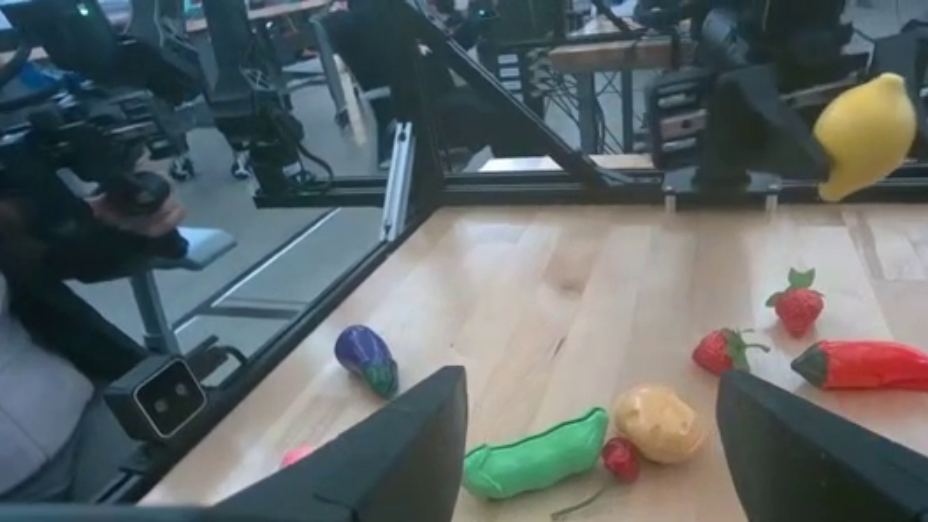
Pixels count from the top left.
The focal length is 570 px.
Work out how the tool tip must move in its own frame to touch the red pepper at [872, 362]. It's 201mm right, 98mm down and 225mm forward.
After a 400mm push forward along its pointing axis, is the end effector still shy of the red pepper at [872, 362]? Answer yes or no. no
